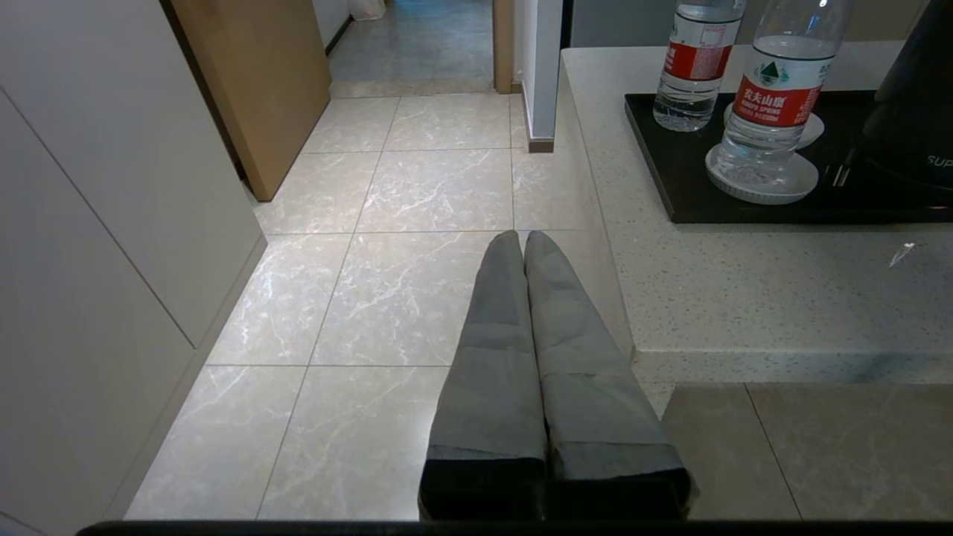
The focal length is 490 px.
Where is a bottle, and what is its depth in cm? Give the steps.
Position in the image: (706, 24)
Edge pixels: (666, 55), (724, 68)
Size in the image = sqrt((724 - 666)^2 + (68 - 55)^2) = 59 px
True size: about 6.0 cm
Distance from the camera = focal length * true size / size in the image = 490 * 6.0 / 59 = 49.8 cm
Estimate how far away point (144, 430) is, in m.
1.156
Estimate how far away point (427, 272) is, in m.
1.716
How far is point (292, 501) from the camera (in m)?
1.114
